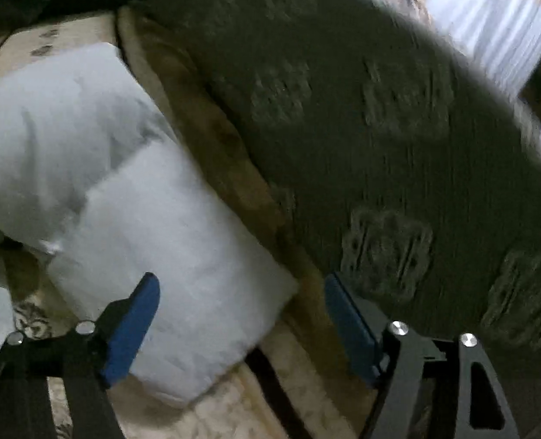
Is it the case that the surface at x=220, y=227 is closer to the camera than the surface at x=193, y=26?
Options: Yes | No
Yes
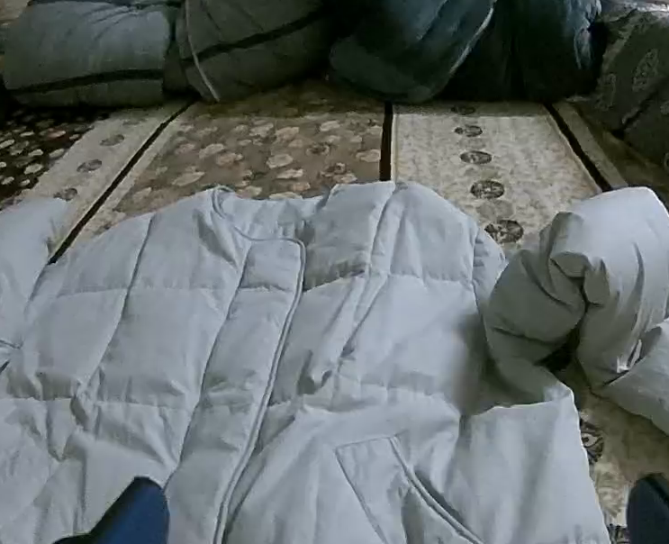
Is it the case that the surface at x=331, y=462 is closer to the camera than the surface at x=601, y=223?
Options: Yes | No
Yes
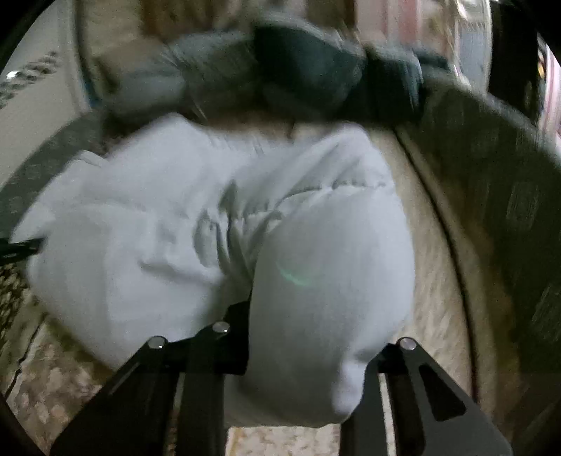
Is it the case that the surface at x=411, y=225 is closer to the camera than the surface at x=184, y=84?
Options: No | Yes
Yes
